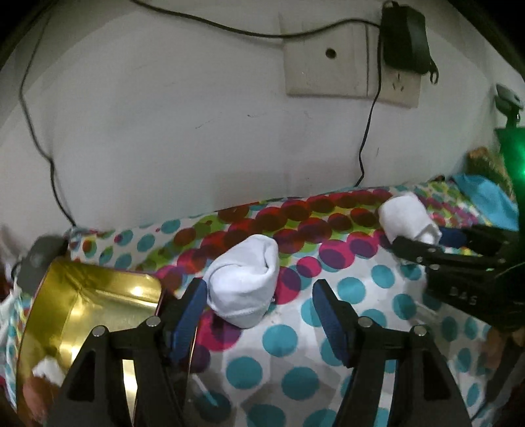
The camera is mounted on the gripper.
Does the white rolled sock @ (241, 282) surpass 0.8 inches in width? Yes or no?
yes
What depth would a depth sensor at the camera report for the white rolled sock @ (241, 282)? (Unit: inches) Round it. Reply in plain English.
Roughly 4 inches.
